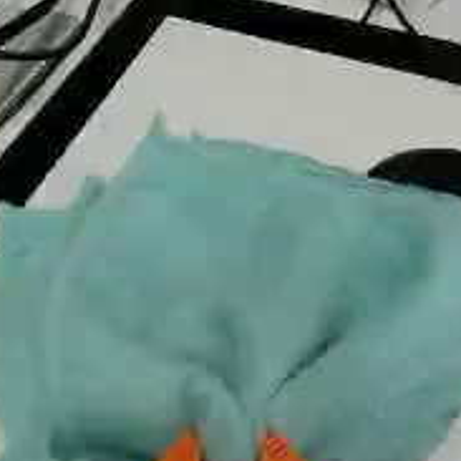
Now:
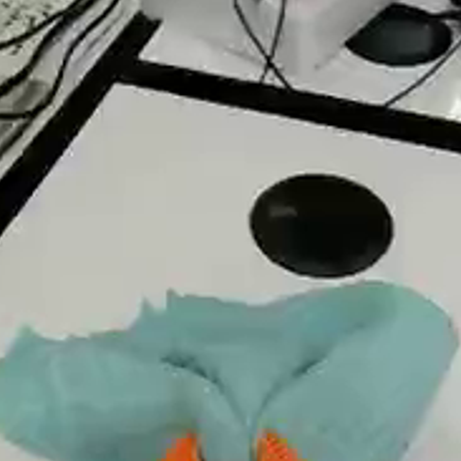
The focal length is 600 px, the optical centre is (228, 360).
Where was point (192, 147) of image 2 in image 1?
[271, 106]
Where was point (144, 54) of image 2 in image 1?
out of view
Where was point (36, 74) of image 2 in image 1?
[63, 5]
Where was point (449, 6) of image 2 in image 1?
out of view
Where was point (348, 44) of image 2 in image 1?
out of view
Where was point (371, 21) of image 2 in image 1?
out of view
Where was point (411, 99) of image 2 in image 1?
out of view
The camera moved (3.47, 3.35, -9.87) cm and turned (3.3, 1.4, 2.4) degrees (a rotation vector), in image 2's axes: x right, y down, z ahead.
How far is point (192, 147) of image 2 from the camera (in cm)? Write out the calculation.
Match in image 1: (271, 106)
Lens distortion: small
With the camera's turn undone = (271, 106) rotated by (-3.3, -1.4, -2.4) degrees = (246, 145)
Parallax in x = 246 - 192 = 54 px
Pixels from centre = 246 - 228 = 18 px
Depth = (focal length * move right - pixels from centre * move ahead) / parallax = (600 * 3.47 - 18 * (-9.87)) / 54 = (2082 - (-177.66)) / 54 = 2259.66 / 54 = 41.8 cm
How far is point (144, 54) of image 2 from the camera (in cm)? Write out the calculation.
Match in image 1: out of view, so can't triangulate
Depth: about 46.9 cm
